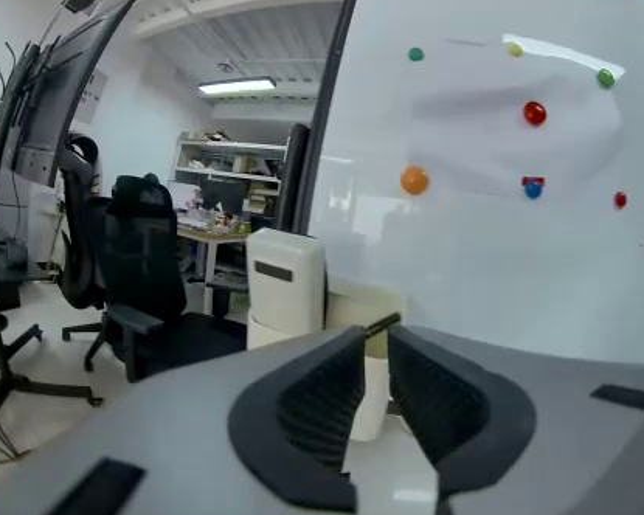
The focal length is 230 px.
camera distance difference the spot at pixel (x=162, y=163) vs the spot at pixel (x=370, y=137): 116.9 in
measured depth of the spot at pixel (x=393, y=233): 10.8 in
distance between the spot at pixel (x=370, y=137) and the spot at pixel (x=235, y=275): 127.8 in
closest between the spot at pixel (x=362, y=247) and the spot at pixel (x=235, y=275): The spot at pixel (x=362, y=247)
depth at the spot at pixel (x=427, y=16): 8.7 in
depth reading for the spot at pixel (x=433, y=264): 10.4 in
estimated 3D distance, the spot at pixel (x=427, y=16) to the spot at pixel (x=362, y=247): 15.3 in
